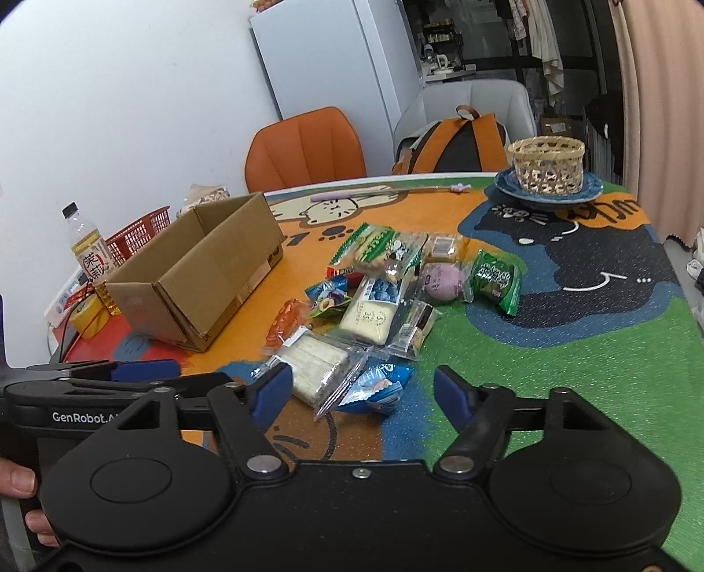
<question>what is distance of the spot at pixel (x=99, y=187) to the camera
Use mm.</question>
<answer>~700 mm</answer>
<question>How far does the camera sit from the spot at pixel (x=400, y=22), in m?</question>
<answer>~1.119 m</answer>
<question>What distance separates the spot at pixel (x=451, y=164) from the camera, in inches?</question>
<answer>~30.5 in</answer>
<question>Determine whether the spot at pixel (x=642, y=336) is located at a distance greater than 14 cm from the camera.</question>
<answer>yes</answer>
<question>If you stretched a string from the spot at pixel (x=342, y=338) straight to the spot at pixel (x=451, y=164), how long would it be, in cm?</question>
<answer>~66.2 cm</answer>
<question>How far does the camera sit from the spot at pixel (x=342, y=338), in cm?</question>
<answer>~27.6 cm</answer>
